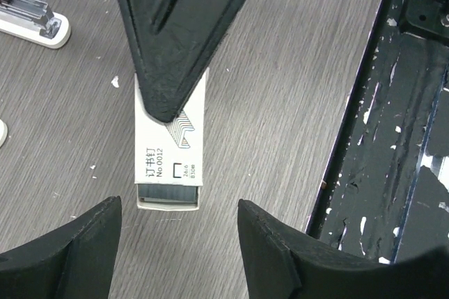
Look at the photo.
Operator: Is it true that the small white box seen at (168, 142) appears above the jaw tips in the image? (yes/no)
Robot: Yes.
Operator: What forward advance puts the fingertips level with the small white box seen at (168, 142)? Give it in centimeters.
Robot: 1.3 cm.
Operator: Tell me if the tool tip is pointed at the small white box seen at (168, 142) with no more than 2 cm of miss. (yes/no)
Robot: No.
